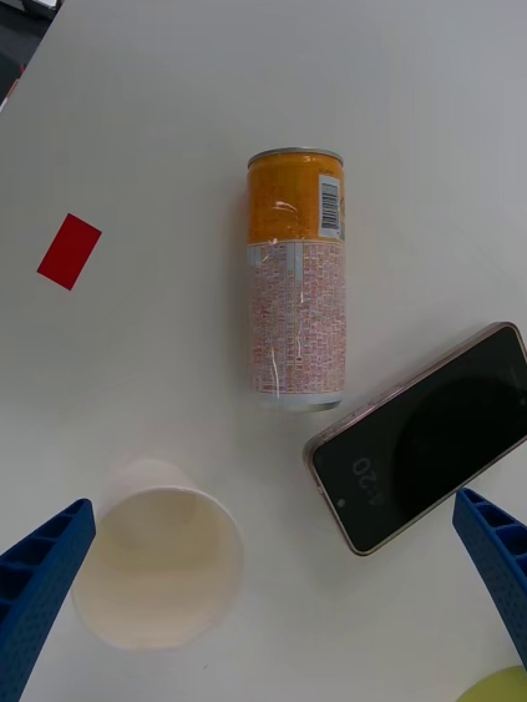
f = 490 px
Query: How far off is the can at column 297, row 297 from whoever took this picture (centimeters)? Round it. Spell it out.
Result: Twenty-five centimetres.
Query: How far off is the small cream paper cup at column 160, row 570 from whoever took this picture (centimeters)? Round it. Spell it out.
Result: Twenty-six centimetres.
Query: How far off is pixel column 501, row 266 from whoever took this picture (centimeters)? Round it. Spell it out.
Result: Thirty-five centimetres.
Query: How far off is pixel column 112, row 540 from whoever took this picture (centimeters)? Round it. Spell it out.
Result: Twenty-seven centimetres.
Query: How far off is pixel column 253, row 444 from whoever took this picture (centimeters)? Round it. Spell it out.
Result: Thirty centimetres.
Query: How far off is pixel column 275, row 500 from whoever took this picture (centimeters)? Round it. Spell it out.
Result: Thirty centimetres.
